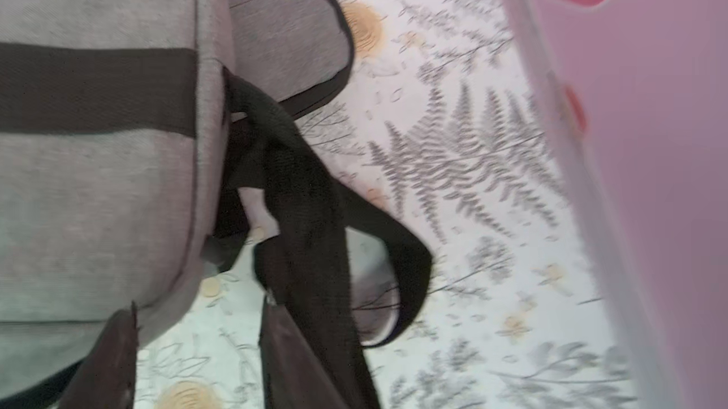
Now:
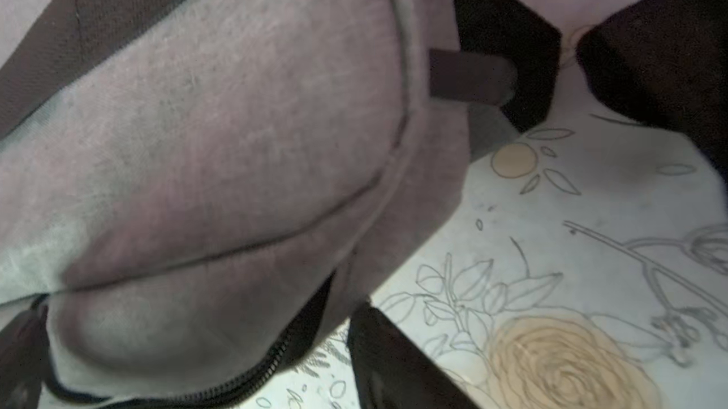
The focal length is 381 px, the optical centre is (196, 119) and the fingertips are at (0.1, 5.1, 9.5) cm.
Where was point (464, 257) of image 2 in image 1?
[168, 339]
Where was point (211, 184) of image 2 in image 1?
[60, 275]
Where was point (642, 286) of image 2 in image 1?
[237, 370]
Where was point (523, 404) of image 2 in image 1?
out of view
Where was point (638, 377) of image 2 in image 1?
out of view
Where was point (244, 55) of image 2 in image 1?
[109, 199]
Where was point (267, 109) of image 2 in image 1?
[114, 242]
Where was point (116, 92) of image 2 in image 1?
out of view
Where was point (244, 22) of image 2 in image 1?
[116, 179]
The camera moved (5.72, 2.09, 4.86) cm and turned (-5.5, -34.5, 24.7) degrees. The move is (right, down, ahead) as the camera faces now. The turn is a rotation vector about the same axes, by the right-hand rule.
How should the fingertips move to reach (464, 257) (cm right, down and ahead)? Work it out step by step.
Match in image 1: (168, 339)
Lens distortion: small, but non-square pixels can throw off triangulation
Depth by eye ≈ 13.8 cm
Right of the camera ≈ 9.7 cm
Down from the camera ≈ 4.7 cm
Offset = (right, down, depth) − fingertips = (9.7, 4.7, 13.8) − (0.1, 5.1, 9.5) = (9.6, -0.4, 4.3) cm
If I closed now, would that point be between the fingertips? no
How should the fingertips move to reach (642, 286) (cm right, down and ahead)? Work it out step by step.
Match in image 1: (237, 370)
Lens distortion: small, but non-square pixels can throw off triangulation
Depth by eye ≈ 11.1 cm
Right of the camera ≈ 13.0 cm
Down from the camera ≈ 4.6 cm
Offset = (right, down, depth) − fingertips = (13.0, 4.6, 11.1) − (0.1, 5.1, 9.5) = (12.9, -0.5, 1.6) cm
If I closed now, would that point be between the fingertips? no
